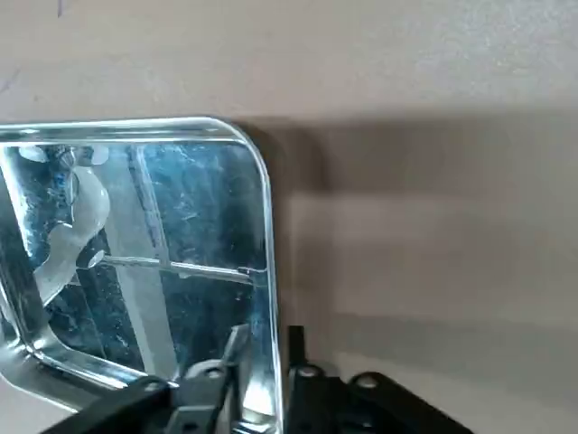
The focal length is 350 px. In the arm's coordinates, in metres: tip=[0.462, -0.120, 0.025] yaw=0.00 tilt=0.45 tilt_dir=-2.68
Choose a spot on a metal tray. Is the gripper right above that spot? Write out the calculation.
Metal tray: pixel (137, 228)
Spot straight below the gripper: (290, 316)
Offset right in the picture ~ -0.091 m
Offset up in the picture ~ 0.036 m
Picture right, in the arm's axes = (cos(yaw), sin(yaw)) = (cos(0.00), sin(0.00)) = (1.000, 0.000)
Picture up, in the arm's axes = (-sin(yaw), cos(yaw)) = (0.000, 1.000)
Move = offset right * picture right + offset up * picture up = -0.091 * (1.000, 0.000) + 0.036 * (0.000, 1.000) = (-0.091, 0.036) m
Target = tip + move = (0.462, -0.120) + (-0.091, 0.036) = (0.371, -0.084) m
Length of the move = sqrt((-0.091)**2 + 0.036**2) = 0.098 m
Lined up (within 0.02 m)? 0.098 >= 0.02, so no
